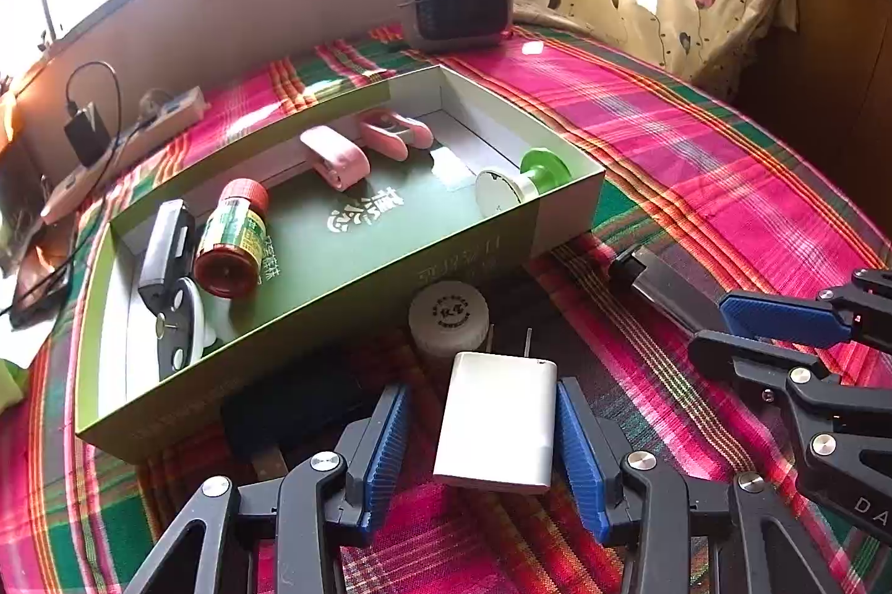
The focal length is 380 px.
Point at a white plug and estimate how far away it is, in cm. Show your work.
Position in the image: (496, 437)
Opposite edges: (446, 405), (554, 413)
Apparent span = √((554 − 446)² + (413 − 405)²) = 108 px
Physical span ≈ 3.1 cm
Depth = focal length × physical span / apparent span = 380 × 3.1 / 108 = 10.9 cm
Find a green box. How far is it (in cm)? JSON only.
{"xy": [403, 205], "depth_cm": 18.4}
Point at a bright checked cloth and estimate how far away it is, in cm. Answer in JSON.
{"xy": [468, 579], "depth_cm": 8.9}
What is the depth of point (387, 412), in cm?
9.7
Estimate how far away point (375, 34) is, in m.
0.414
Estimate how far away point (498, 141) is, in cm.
20.5
